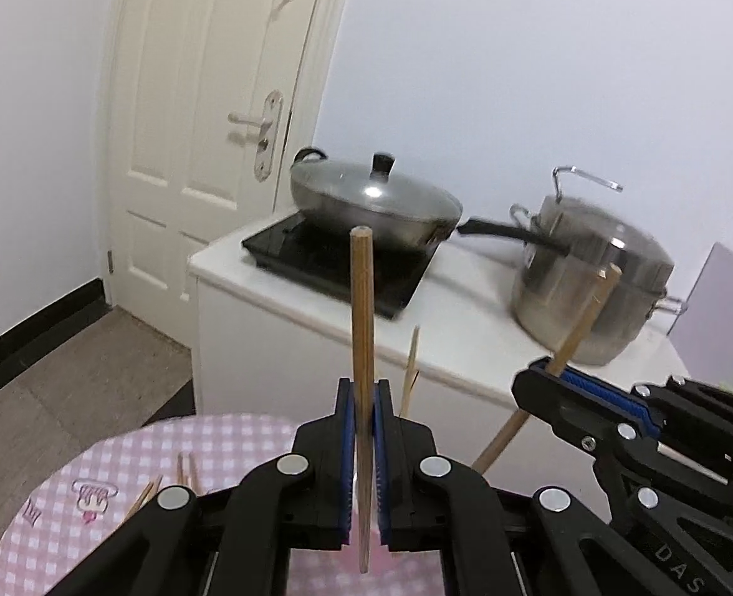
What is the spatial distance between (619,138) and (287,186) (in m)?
0.848

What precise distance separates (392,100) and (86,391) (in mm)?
1364

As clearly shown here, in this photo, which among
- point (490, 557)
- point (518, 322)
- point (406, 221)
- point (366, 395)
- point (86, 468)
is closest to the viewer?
point (490, 557)

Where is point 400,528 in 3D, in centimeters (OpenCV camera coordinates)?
(0.7, 4.5, 6.5)

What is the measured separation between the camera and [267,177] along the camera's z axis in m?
1.000

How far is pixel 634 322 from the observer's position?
523mm

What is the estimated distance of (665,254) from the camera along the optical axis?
506mm

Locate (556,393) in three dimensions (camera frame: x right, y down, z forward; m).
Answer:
(0.068, 0.034, 0.123)

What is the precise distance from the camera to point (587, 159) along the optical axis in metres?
0.724

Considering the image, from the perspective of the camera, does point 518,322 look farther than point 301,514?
Yes

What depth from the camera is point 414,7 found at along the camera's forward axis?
0.694 m

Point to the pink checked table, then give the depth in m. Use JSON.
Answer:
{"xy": [113, 472], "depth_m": 0.311}

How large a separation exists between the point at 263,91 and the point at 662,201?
3.416ft

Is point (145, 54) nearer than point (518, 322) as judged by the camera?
No

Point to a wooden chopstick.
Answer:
(362, 323)

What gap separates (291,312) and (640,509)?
505 mm

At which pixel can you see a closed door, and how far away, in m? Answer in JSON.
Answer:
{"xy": [212, 117], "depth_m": 0.977}

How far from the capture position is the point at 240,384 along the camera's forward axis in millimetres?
648

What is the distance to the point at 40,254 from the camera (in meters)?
1.108

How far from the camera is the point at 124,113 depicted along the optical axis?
1.067 m
